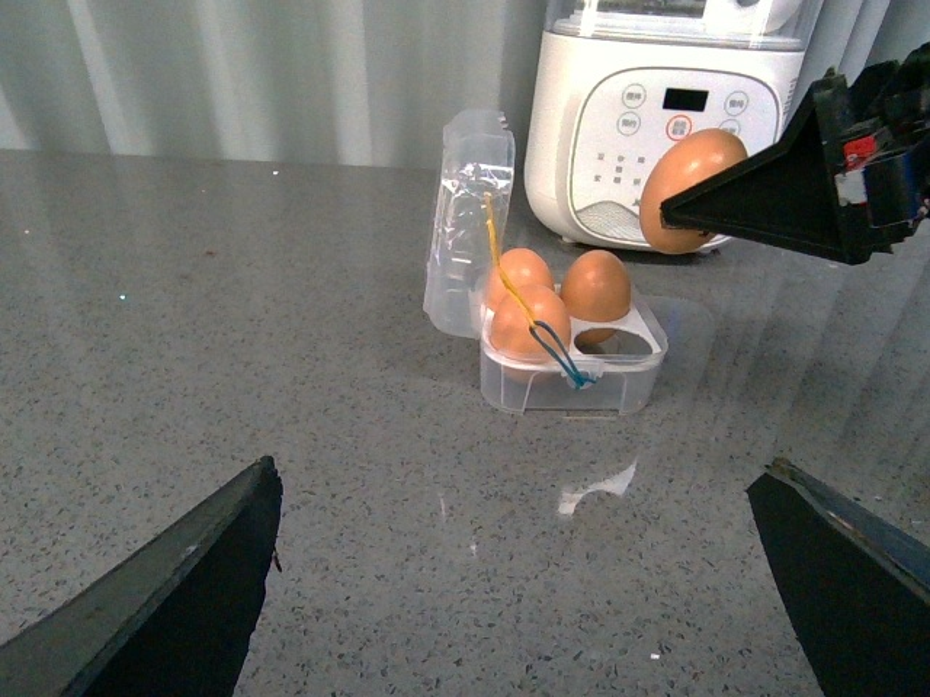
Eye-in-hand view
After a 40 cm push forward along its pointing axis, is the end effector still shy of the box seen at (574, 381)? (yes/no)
no
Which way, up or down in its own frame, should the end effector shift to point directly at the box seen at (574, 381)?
down
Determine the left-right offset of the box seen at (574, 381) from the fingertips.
48 mm right
